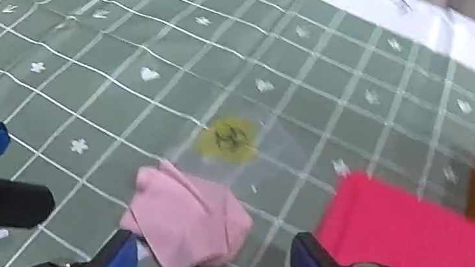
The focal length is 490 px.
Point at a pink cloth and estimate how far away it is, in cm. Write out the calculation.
Position in the image: (192, 221)
Endpoints: (131, 201), (240, 248)
Size in pixels = √((240 - 131)² + (248 - 201)²) = 119 px
Actual size ≈ 8.3 cm
Depth = focal length · actual size / size in pixels = 490 · 8.3 / 119 = 34.2 cm
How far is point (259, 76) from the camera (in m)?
0.444
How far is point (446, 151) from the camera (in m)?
0.406
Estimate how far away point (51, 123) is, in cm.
38.5
